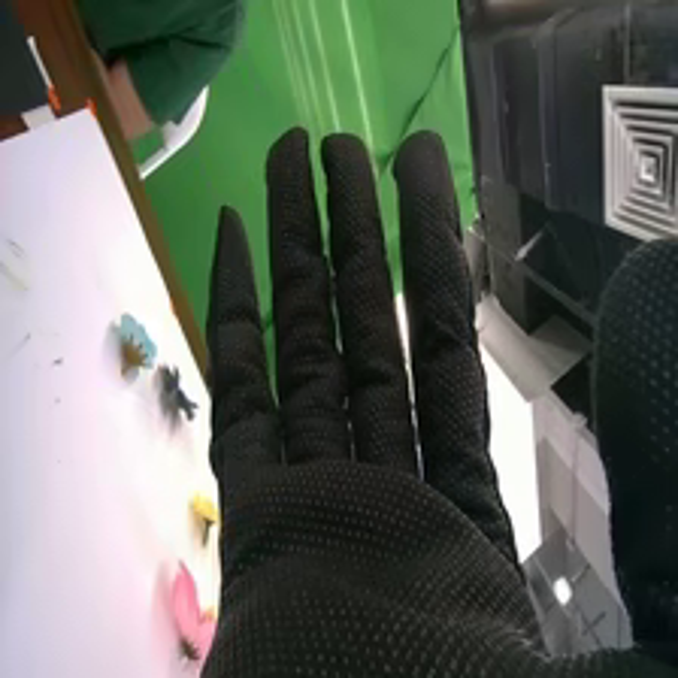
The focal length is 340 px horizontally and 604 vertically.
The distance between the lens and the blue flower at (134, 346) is 12.0 inches.
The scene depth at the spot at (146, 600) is 9.9 inches.
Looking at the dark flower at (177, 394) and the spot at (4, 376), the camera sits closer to the spot at (4, 376).
